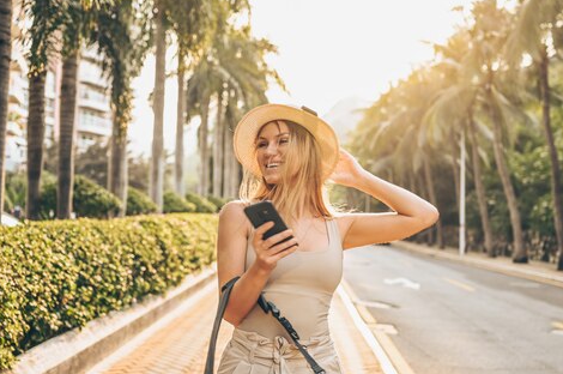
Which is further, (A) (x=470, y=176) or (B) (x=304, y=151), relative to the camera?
(A) (x=470, y=176)

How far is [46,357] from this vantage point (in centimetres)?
584

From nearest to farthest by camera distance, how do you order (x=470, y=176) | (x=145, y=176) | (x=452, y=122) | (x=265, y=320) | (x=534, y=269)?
(x=265, y=320) < (x=534, y=269) < (x=452, y=122) < (x=470, y=176) < (x=145, y=176)

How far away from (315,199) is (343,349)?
6182 millimetres

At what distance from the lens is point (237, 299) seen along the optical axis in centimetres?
230

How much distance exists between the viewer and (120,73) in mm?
16473

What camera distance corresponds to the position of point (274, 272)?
237 centimetres

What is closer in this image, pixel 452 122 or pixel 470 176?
pixel 452 122

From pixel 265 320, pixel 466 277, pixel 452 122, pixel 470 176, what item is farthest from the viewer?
pixel 470 176

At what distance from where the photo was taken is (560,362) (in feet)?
27.7

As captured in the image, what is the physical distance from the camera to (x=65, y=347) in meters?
6.32

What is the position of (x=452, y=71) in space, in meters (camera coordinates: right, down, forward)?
(10.09, -6.84, 39.83)

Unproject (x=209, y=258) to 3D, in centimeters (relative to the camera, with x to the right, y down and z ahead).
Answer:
(-201, 197, 1854)

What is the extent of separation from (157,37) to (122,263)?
42.0 feet

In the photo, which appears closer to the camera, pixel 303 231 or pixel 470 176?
pixel 303 231

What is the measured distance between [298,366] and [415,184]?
63397 millimetres

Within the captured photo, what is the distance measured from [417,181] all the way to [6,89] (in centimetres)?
5915

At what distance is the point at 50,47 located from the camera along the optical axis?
37.3ft

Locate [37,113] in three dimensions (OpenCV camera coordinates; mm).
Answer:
(-5108, -1543, 13949)

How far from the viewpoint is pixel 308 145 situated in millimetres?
2637

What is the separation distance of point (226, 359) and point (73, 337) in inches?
186

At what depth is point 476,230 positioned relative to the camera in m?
47.5

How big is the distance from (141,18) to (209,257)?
21.9 ft
